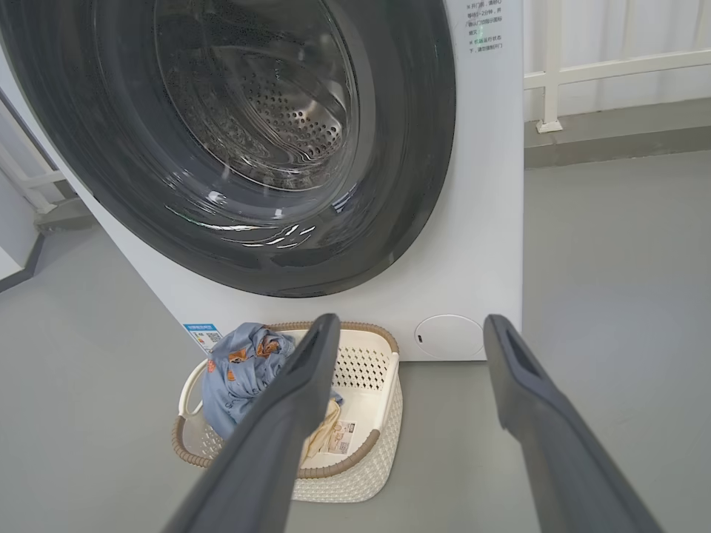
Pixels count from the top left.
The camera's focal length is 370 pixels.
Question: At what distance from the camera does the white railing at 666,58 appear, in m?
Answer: 0.845 m.

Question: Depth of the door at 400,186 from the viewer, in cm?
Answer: 35.0 cm.

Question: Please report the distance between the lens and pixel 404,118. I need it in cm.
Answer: 31.4 cm.

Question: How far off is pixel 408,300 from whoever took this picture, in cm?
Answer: 49.8 cm.

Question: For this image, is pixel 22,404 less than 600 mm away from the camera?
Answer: No.

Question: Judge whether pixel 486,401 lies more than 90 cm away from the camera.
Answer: No.

